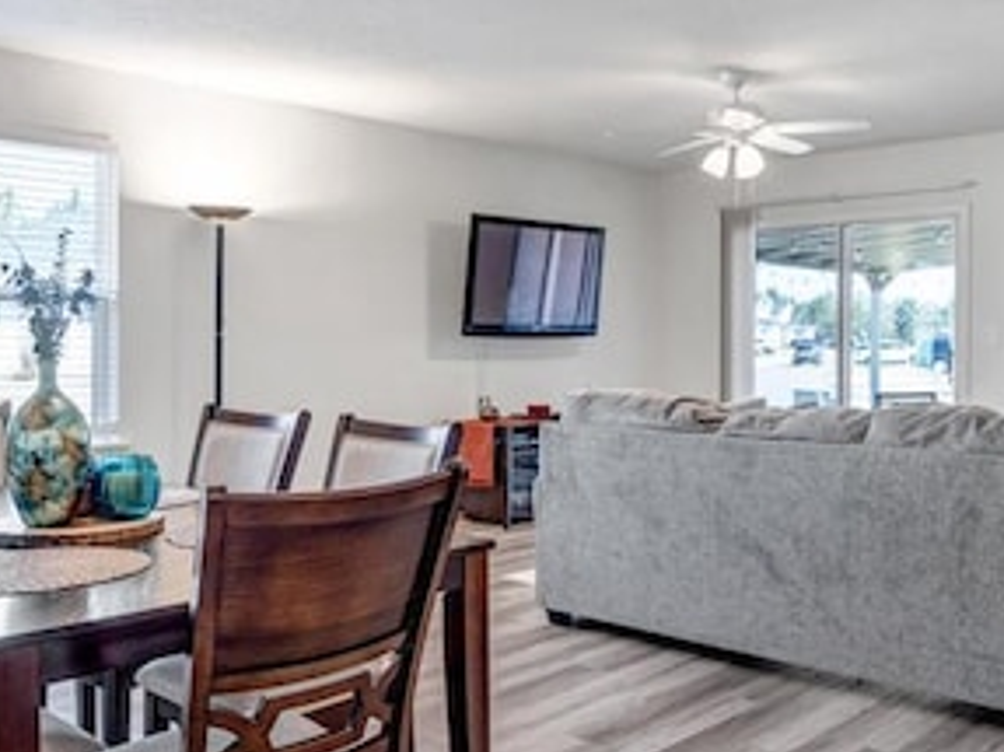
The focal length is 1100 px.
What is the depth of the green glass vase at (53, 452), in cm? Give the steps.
Edge pixels: (47, 354), (47, 528)
Actual span ≈ 34.1 cm
Span in pixels = 528 − 354 = 174 px
Distance from the camera = focal length × actual span / span in pixels = 1100 × 34.1 / 174 = 215.6 cm
